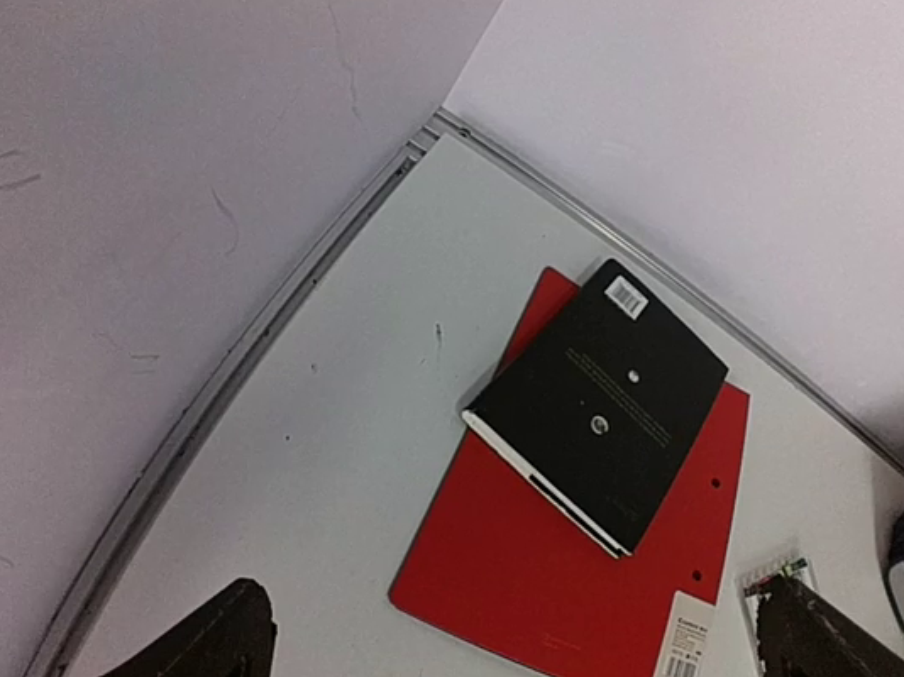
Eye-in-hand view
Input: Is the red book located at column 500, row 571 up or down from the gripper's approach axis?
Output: It's down in the gripper's frame.
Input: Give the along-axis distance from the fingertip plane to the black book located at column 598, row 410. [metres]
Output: 0.293 meters more.
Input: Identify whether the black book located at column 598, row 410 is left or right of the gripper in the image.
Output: Confirmed: right.
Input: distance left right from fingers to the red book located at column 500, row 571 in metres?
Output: Looks like 0.015 meters left.
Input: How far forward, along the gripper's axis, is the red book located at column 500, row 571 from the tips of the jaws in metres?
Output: 0.184 meters along the approach axis.
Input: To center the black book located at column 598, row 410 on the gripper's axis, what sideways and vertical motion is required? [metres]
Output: Go 0.055 meters right and 0.155 meters down.
